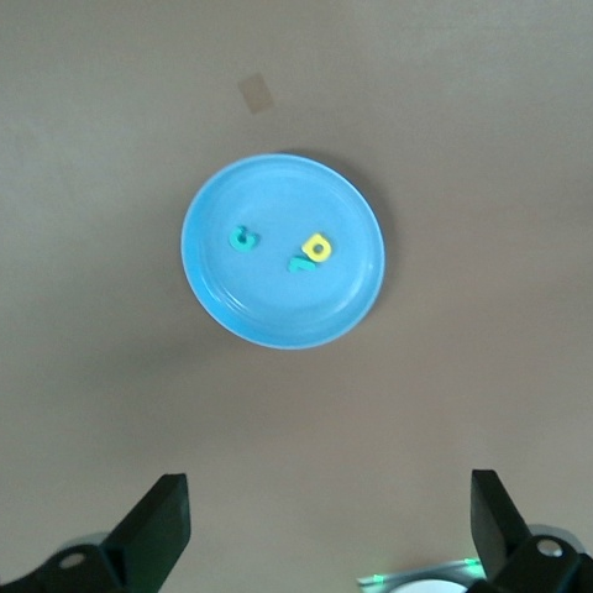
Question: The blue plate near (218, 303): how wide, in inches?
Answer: That'd be about 7.8 inches.

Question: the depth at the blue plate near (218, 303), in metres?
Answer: I'd say 0.495 metres.

